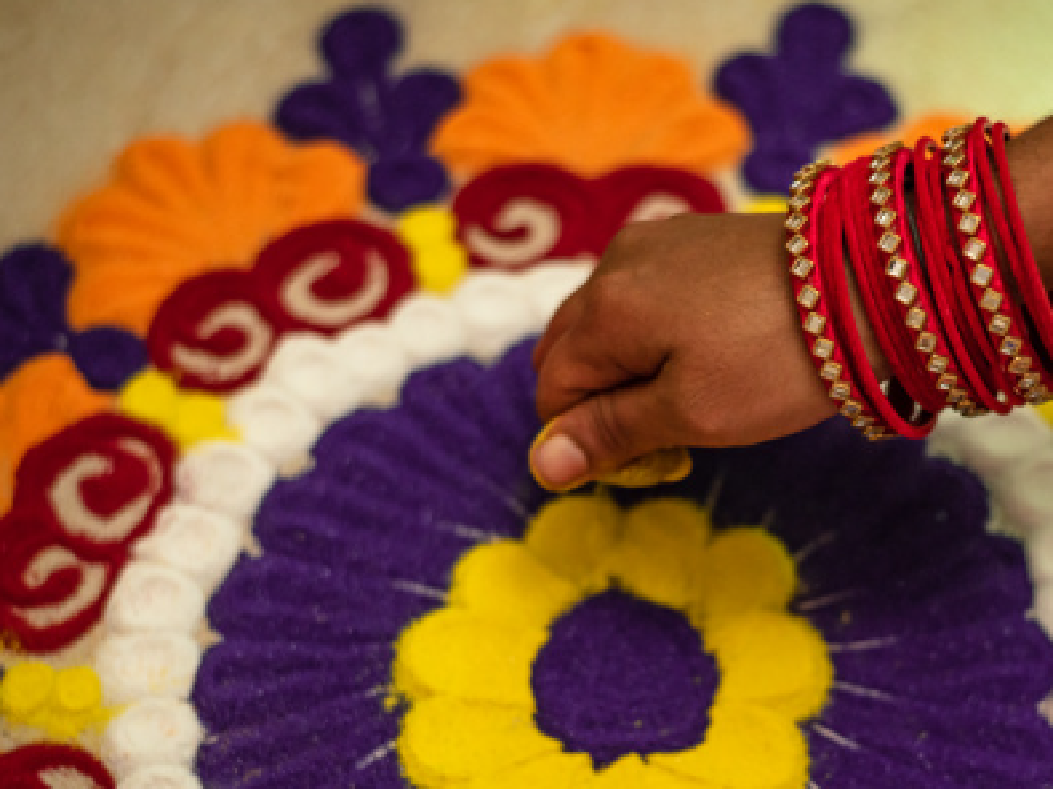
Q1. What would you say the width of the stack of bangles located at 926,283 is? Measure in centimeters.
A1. 6.6 cm or so.

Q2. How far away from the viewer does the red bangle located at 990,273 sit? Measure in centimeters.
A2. 39.2 cm from the camera.

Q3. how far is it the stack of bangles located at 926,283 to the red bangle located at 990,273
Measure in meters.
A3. Roughly 0.015 m.

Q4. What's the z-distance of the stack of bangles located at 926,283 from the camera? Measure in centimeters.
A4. It's about 39.7 cm away.

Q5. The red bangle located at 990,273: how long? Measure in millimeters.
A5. 64 mm end to end.

